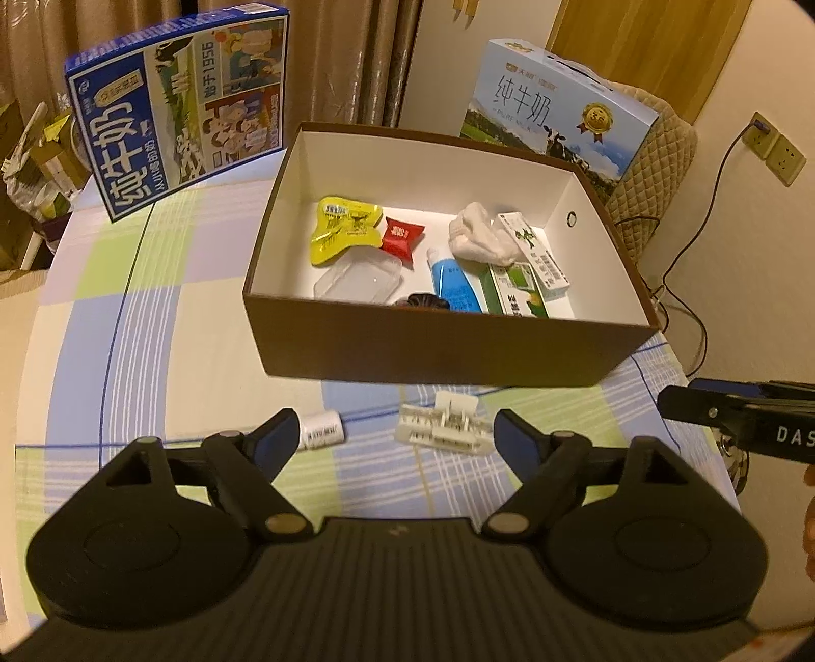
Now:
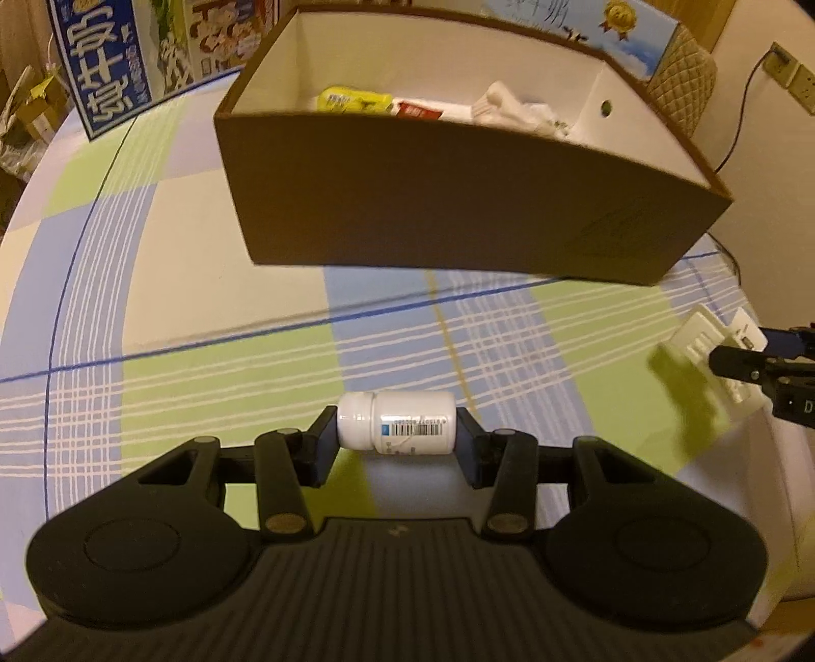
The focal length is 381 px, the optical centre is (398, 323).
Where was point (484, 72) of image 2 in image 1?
[464, 182]
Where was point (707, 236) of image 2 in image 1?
[658, 327]
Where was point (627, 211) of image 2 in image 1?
[559, 348]
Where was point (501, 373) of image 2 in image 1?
[451, 466]
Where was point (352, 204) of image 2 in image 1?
[344, 350]
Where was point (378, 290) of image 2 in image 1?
[362, 402]
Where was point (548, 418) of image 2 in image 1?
[484, 501]
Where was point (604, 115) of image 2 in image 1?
[569, 225]
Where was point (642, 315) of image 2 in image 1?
[577, 414]
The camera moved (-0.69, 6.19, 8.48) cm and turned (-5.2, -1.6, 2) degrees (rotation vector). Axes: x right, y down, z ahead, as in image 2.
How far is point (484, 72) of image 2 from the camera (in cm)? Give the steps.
Match in image 1: (464, 182)
Lens distortion: too large to triangulate
Depth: about 34.2 cm
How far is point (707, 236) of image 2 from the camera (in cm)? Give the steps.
Match in image 1: (658, 327)
Lens distortion: too large to triangulate
Depth: about 35.0 cm
